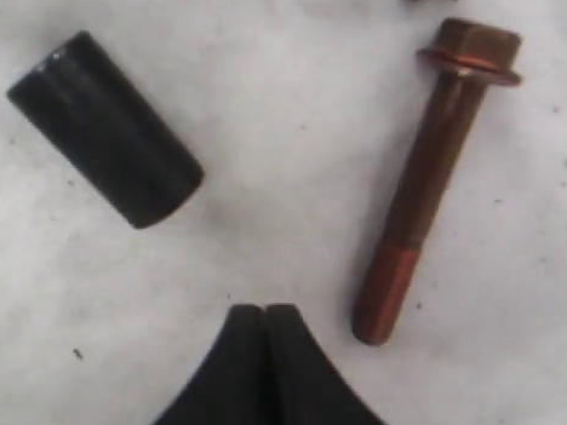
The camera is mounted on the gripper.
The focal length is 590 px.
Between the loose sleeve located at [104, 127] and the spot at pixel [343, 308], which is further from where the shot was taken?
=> spot at pixel [343, 308]
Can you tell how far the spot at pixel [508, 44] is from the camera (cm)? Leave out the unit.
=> 11.9
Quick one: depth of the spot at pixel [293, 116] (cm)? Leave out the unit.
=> 12.9
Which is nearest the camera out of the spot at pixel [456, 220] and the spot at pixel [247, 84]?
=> spot at pixel [247, 84]
